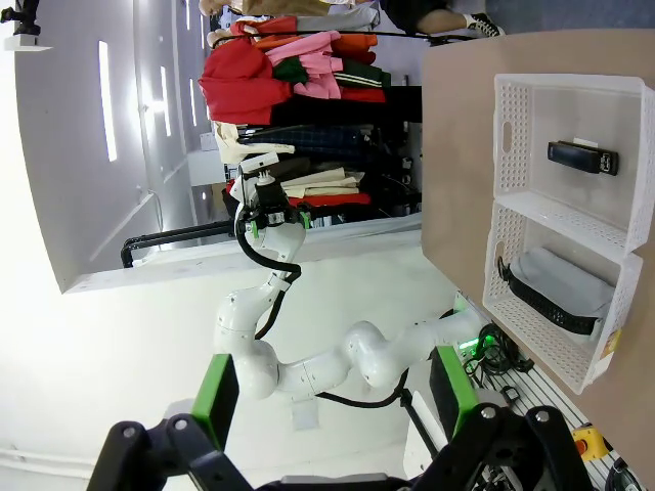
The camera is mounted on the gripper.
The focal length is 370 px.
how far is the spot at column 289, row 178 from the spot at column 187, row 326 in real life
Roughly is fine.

~3 ft

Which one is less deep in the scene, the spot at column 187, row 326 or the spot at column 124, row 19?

The spot at column 187, row 326

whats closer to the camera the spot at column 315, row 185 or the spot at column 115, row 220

The spot at column 315, row 185

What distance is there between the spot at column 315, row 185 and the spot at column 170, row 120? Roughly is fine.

~12 ft

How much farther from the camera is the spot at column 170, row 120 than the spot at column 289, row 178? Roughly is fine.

~9 ft

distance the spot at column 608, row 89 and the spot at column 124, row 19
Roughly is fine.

~13 ft

